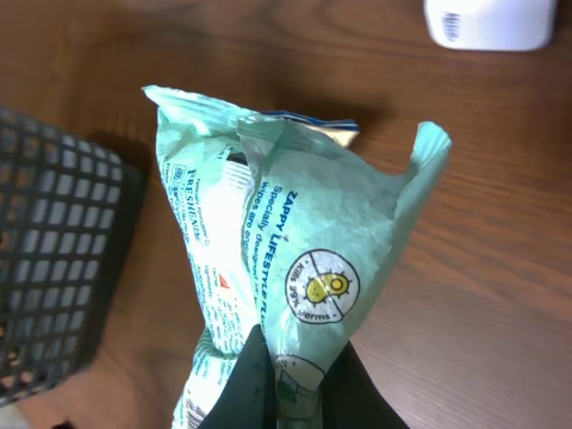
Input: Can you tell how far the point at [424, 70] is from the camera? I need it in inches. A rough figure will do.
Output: 14 inches.
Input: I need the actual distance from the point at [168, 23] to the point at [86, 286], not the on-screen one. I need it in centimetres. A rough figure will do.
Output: 41 centimetres.
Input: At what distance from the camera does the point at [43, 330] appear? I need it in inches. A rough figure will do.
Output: 19 inches.
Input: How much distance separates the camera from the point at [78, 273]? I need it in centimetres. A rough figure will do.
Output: 50 centimetres.
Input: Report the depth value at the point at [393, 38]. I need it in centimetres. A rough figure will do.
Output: 38 centimetres.
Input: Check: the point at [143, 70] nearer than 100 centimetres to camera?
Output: Yes.
